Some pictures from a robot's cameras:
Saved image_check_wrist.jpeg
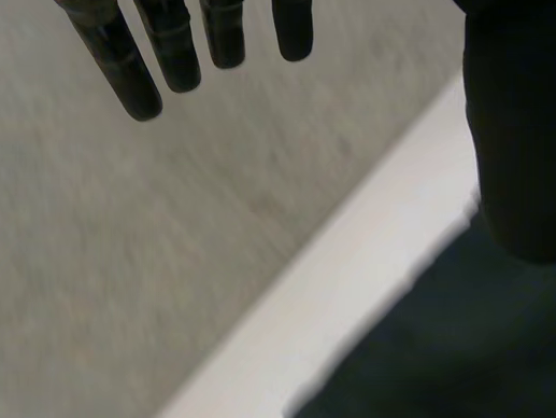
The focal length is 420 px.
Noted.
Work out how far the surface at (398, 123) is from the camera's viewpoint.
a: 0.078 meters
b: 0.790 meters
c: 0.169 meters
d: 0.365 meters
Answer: b
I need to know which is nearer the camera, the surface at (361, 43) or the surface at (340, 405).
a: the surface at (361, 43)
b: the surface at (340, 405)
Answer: b
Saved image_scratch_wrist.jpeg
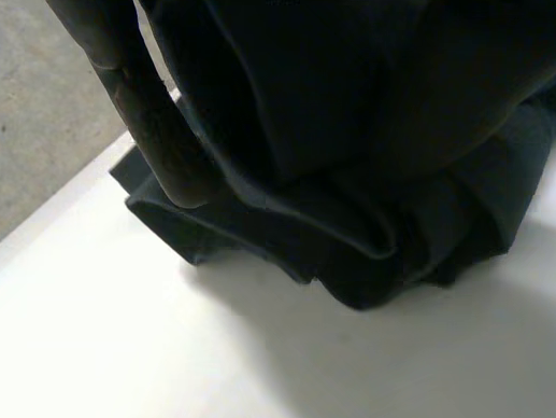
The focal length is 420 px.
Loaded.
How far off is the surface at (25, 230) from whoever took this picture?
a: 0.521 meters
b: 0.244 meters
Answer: a
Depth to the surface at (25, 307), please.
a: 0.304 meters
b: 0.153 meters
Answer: a
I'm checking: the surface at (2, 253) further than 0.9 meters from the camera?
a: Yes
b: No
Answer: b
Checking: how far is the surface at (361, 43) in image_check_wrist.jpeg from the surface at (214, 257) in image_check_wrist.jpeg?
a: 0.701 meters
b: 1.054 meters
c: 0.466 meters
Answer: c
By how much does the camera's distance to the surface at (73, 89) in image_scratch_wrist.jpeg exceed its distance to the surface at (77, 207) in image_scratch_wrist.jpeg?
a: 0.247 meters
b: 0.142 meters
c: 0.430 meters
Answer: b
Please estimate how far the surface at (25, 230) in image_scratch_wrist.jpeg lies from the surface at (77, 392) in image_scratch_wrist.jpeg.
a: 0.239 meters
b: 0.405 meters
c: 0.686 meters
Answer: b
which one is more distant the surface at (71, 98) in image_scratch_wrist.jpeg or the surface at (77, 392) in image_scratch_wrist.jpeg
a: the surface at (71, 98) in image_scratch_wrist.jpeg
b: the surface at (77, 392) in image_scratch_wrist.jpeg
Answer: a
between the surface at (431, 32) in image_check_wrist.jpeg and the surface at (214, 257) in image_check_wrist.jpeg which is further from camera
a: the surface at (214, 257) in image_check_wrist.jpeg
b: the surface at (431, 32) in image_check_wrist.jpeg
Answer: b
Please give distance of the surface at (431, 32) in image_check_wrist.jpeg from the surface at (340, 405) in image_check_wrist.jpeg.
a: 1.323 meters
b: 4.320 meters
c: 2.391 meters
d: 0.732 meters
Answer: d
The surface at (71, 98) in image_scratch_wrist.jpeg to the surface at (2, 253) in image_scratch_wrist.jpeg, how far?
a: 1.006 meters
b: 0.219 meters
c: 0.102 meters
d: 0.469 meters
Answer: b
